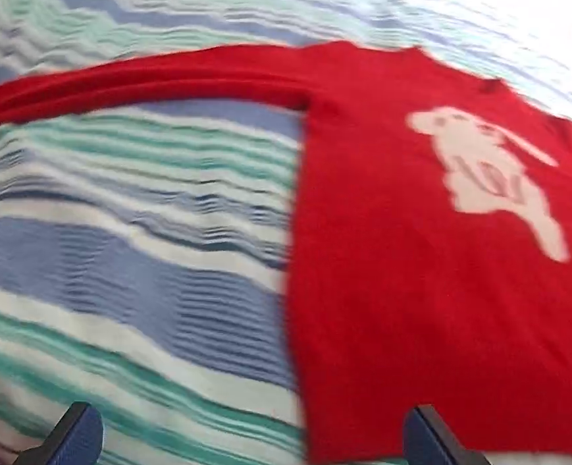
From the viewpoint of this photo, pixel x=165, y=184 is 10.0 in away.
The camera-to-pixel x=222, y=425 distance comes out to 5.7 in.
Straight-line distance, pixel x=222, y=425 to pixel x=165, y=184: 6.3 in.
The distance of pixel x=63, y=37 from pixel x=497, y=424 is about 21.4 in.
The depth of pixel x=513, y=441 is 6.3 in.
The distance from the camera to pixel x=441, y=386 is 6.9 in.
